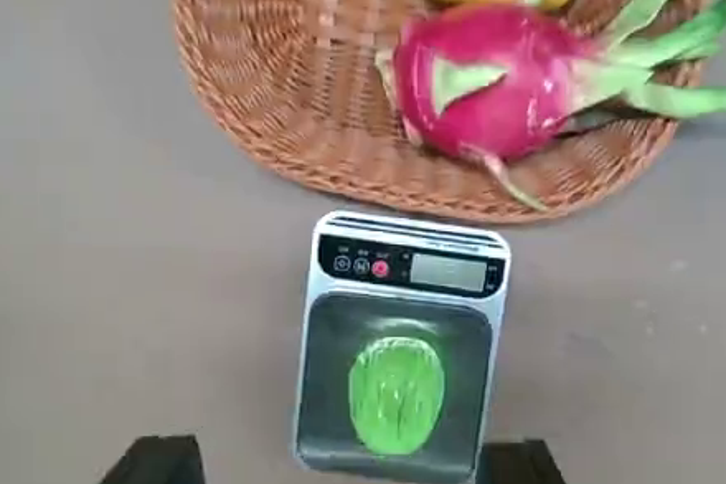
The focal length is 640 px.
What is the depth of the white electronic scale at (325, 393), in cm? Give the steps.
True span ~ 14.3 cm
Edge pixels: (303, 337), (494, 361)
Span in the image = sqrt((494 - 303)**2 + (361 - 337)**2) = 193 px
Depth = focal length * true span / span in the image = 640 * 14.3 / 193 = 47.4 cm
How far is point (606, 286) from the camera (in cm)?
48.8
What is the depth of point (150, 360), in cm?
51.8
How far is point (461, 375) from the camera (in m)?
0.478
